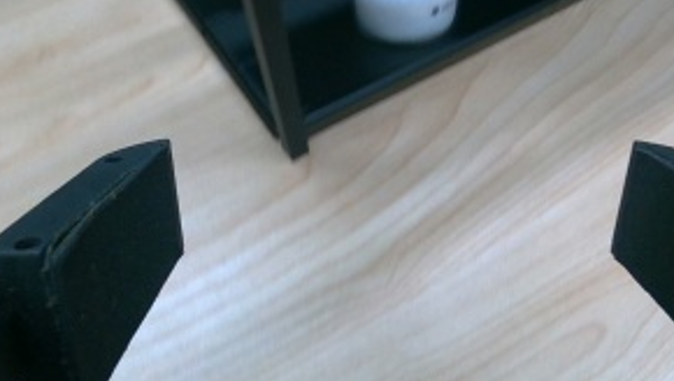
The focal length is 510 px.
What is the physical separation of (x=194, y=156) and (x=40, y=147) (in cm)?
7.9

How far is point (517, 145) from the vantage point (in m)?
0.23

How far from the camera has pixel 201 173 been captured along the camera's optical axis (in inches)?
9.10

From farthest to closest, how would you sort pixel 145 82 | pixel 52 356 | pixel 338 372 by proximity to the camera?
pixel 145 82
pixel 338 372
pixel 52 356

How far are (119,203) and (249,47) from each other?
0.20 meters

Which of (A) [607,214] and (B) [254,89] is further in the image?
(B) [254,89]

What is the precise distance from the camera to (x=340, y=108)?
239mm

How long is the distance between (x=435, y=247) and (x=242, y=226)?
3.15 inches

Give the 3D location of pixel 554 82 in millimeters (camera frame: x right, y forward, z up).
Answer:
(111, 251, 55)

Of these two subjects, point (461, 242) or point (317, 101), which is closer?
point (461, 242)

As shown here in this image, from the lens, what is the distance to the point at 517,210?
0.21m

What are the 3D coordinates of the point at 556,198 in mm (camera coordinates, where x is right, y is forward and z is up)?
(94, 212, -3)

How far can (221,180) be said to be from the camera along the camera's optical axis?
0.23 meters

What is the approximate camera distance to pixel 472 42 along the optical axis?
0.852 feet

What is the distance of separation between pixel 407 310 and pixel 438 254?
0.03m

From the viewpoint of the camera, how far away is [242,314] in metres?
0.19

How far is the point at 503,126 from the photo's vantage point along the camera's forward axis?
236 millimetres

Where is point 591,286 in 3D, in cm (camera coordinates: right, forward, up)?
(9.7, 19.0, -3.7)

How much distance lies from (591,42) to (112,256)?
272 mm

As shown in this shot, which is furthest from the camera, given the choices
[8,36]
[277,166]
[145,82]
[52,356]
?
[8,36]

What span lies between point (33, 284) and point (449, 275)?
0.16 metres

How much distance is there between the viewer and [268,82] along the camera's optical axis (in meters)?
0.19
